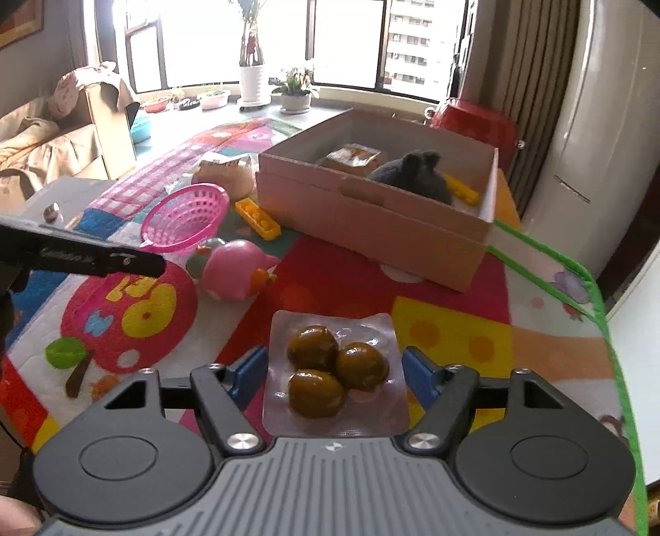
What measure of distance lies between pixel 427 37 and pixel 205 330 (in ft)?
9.17

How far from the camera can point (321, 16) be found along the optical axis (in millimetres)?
1981

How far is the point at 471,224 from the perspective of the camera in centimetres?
19.3

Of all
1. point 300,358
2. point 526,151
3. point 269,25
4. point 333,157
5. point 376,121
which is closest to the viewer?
point 300,358

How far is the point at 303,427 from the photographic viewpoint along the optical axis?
123mm

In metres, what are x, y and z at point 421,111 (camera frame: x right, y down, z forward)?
(0.732, -1.414, 2.267)

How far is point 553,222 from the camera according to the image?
71.8 centimetres

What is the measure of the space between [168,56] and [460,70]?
3.26 meters

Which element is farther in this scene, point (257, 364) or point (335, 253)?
point (335, 253)

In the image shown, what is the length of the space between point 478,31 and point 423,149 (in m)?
0.73

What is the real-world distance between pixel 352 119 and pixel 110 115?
151.1 centimetres

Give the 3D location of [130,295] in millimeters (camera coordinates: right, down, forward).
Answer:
(-165, 13, 209)

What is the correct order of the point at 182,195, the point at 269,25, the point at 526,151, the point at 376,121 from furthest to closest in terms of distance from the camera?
the point at 269,25 → the point at 526,151 → the point at 376,121 → the point at 182,195

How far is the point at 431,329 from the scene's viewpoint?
20.7 cm

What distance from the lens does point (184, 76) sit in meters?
2.62

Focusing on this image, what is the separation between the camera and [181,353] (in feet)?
0.59

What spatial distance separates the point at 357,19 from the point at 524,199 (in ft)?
7.44

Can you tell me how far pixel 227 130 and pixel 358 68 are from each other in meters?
2.47

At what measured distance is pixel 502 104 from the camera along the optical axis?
74.3cm

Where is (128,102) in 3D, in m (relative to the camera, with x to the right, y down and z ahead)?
(-1.079, -0.916, 1.142)

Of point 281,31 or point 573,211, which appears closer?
point 573,211

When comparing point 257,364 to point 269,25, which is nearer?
point 257,364

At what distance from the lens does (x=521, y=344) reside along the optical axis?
0.20m
